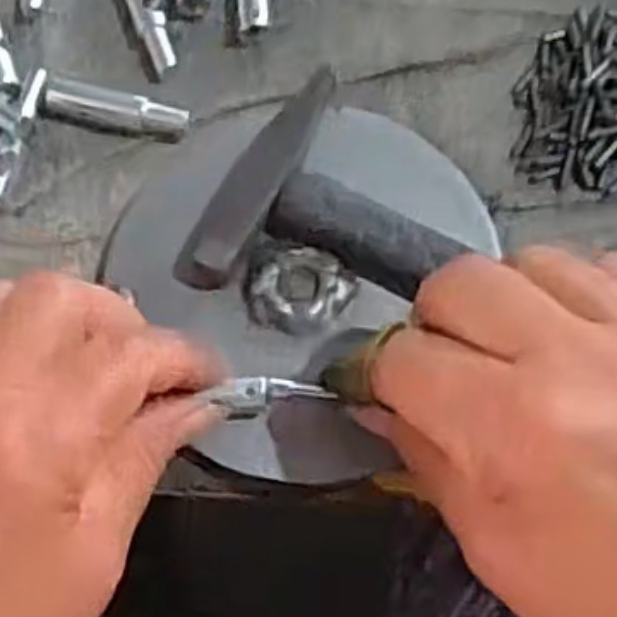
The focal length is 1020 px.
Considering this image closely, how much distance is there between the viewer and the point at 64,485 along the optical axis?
26.3 cm

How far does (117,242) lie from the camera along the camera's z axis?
0.35 m

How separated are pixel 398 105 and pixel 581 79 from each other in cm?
6.0

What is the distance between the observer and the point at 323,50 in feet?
1.23

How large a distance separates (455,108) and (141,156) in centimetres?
10.9

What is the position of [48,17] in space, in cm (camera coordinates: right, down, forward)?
(-9.5, -10.5, 37.8)

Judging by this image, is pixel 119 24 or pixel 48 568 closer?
pixel 48 568

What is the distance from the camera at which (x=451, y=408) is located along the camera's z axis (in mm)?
263

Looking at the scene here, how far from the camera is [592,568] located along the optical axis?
0.25 m

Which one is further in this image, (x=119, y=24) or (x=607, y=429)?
(x=119, y=24)

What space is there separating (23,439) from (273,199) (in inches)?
4.75

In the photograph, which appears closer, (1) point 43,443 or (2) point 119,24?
(1) point 43,443

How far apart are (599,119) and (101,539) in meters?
0.21

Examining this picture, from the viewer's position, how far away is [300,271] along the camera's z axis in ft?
1.12

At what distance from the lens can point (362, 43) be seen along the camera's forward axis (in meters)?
0.38

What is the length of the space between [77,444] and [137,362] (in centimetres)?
2.9

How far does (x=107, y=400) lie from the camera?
274mm

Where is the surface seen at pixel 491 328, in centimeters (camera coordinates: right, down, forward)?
(4.5, 0.6, 27.0)

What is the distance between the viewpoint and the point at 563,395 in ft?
0.83

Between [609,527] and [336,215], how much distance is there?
0.448 ft

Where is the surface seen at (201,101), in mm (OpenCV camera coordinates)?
(-38, -72, 369)
